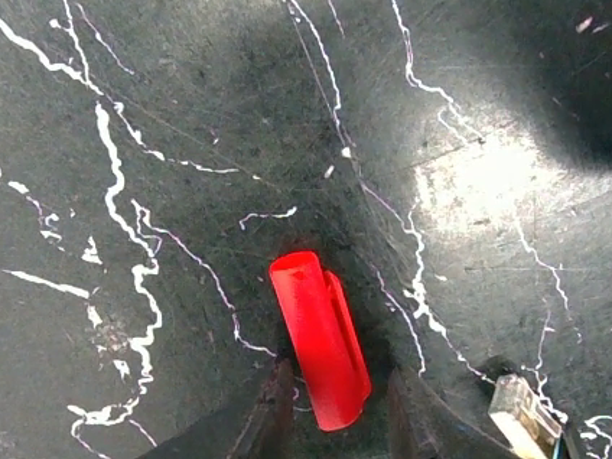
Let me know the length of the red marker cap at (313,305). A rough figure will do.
4 centimeters
